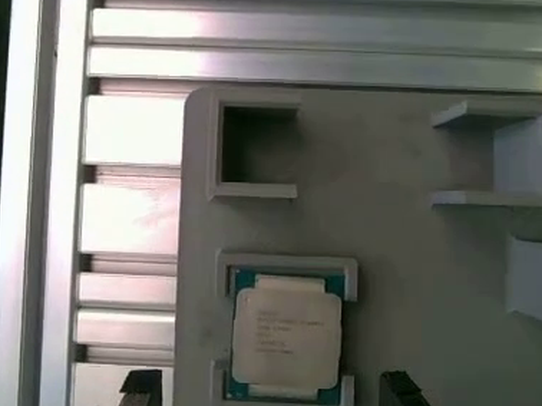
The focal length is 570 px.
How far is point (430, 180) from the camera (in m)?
0.245
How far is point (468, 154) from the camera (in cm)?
24.6
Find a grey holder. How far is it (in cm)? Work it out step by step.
Pixel: (519, 129)
Endpoints: (493, 101), (493, 205)
Size in the image = 205 - 101 = 104 px
True size ≈ 3.8 cm
Distance = focal length * true size / size in the image = 570 * 3.8 / 104 = 20.8 cm
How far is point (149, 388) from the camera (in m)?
0.130
